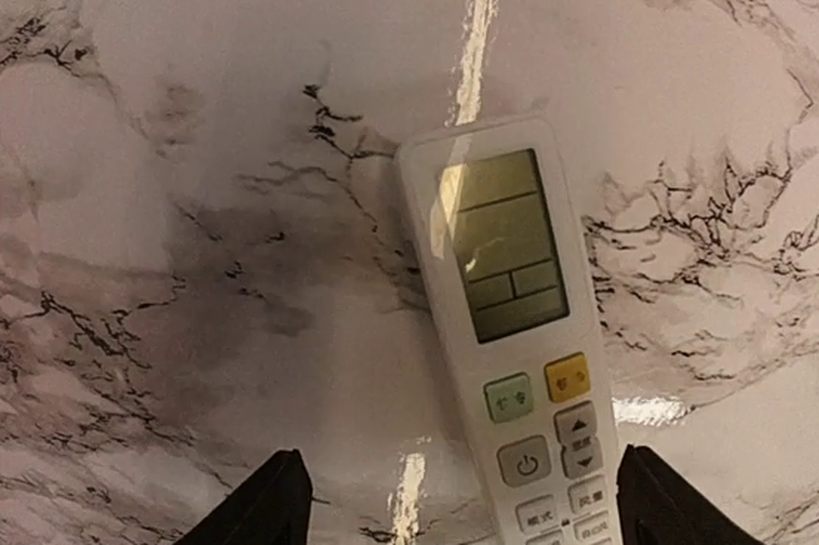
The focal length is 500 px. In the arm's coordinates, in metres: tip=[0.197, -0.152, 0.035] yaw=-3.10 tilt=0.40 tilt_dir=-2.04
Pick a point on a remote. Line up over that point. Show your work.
Remote: pixel (523, 359)
Where the gripper would land: (439, 415)
Offset right in the image ≈ 0.020 m
Offset up in the image ≈ 0.016 m
Image right, in the arm's axes = (cos(yaw), sin(yaw)) = (cos(-3.10), sin(-3.10)) = (-0.999, -0.042)
Image up, in the arm's axes = (-sin(yaw), cos(yaw)) = (0.042, -0.999)
Move = offset right × image right + offset up × image up = 0.020 × (-0.999, -0.042) + 0.016 × (0.042, -0.999) = (-0.019, -0.017) m
Target = tip + move = (0.197, -0.152) + (-0.019, -0.017) = (0.178, -0.169) m
Distance to move = √((-0.019)² + (-0.017)²) = 0.025 m
Already lined up (within 0.02 m)? 0.025 ≥ 0.02, so no
